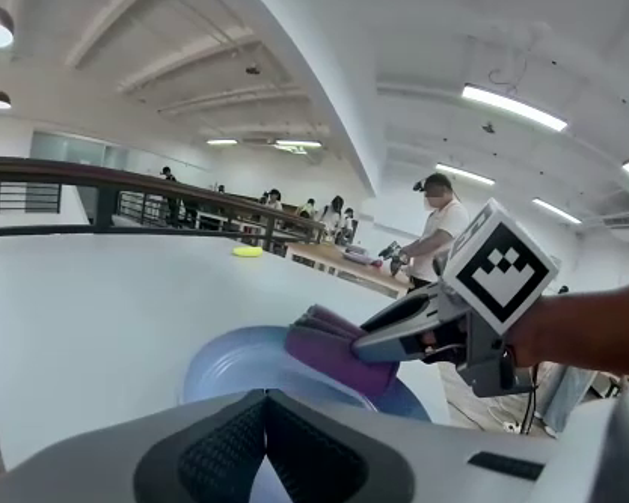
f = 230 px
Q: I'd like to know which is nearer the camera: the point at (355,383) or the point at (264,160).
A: The point at (355,383)
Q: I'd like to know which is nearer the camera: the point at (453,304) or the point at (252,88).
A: The point at (453,304)
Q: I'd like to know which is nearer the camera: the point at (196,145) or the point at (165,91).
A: The point at (165,91)
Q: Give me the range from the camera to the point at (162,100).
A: 4.65 m
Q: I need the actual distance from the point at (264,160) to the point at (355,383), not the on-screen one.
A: 6.63 m
